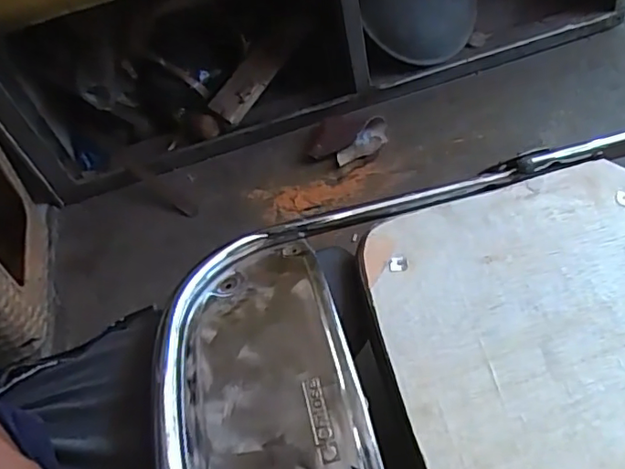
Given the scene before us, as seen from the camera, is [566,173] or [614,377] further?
[566,173]

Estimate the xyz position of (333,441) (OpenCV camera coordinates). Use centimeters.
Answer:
(2.0, 16.1, 45.4)

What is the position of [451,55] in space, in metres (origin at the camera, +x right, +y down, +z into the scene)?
(0.292, -0.375, 1.090)

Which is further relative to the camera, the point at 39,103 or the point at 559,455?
the point at 39,103

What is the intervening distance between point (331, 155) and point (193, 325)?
54.9cm

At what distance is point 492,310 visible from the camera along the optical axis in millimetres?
555

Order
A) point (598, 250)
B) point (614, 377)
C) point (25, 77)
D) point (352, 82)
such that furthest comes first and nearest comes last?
point (352, 82), point (25, 77), point (598, 250), point (614, 377)

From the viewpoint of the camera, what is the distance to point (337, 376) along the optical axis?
1.564 ft

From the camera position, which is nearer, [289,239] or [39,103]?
[289,239]

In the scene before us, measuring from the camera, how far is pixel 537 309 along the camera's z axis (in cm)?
55.6

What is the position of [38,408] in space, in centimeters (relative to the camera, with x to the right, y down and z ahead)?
(-22.2, 14.0, 50.6)

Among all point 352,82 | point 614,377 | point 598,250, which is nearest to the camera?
point 614,377

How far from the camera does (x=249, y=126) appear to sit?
105.5cm

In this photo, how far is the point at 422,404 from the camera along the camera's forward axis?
1.686 feet

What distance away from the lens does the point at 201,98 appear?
1022mm

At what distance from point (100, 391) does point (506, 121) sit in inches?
32.97

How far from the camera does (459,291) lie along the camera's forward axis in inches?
22.22

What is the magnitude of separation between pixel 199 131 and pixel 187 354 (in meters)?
0.613

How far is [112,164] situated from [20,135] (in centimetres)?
16.0

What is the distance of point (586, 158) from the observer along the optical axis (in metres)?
0.633

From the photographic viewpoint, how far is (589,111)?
3.318 ft

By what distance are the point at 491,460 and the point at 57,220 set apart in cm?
83.0

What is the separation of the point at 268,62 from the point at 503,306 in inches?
26.80
